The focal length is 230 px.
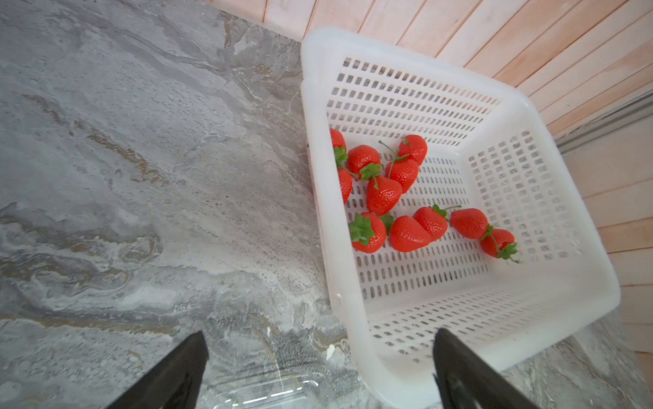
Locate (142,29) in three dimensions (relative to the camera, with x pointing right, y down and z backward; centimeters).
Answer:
(-19.6, -17.4, -24.3)

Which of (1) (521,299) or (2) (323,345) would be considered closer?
(2) (323,345)

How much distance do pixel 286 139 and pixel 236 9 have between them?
0.690 ft

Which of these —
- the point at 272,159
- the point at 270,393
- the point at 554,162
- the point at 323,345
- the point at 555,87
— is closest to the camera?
the point at 270,393

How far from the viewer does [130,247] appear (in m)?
0.179

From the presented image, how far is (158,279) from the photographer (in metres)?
0.180

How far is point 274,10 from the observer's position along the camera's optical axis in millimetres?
334

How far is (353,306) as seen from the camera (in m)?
0.131

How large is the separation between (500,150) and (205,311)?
1.331 ft

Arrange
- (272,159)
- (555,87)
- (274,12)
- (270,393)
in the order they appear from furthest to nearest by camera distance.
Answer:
(555,87)
(274,12)
(272,159)
(270,393)

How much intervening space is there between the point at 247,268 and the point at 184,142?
0.425 feet

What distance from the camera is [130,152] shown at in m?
0.200

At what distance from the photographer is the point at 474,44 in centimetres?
39.5

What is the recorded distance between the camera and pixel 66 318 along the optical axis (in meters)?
0.151

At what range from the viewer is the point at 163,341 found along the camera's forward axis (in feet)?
0.553

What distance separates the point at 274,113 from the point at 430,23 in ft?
0.923

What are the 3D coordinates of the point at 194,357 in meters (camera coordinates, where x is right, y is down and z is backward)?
(-0.049, 0.053, -0.083)

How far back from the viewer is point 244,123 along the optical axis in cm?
25.6

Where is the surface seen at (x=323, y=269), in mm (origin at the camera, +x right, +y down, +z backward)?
(-3, 63, -240)

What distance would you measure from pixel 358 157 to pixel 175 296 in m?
0.214

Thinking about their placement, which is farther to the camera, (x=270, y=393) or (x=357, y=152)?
(x=357, y=152)

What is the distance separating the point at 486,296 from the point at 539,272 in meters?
0.093
